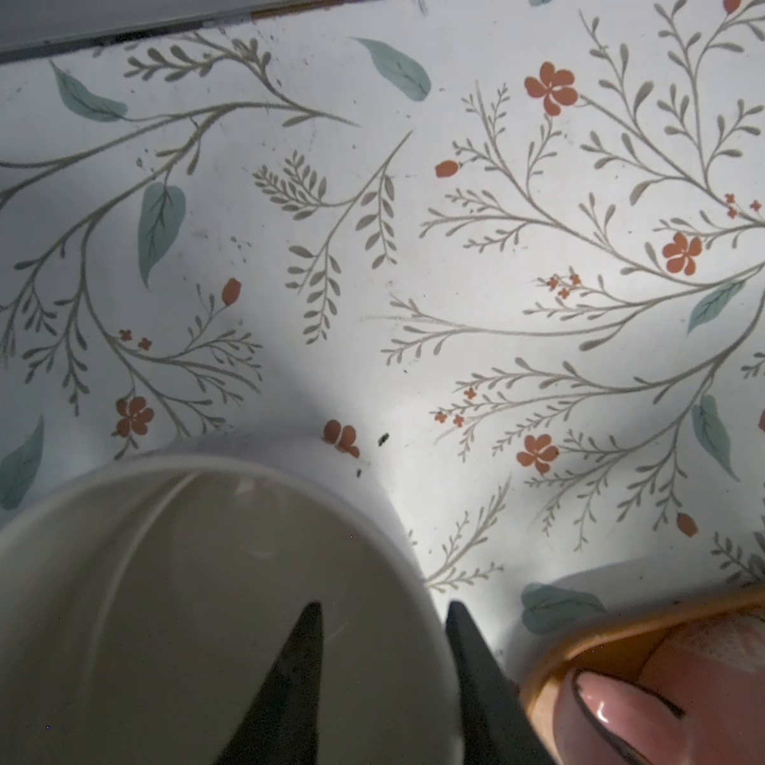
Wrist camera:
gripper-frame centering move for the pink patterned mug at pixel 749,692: Right: 11.1 cm; down: 4.7 cm.
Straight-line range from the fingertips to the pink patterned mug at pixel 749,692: 12.1 cm.
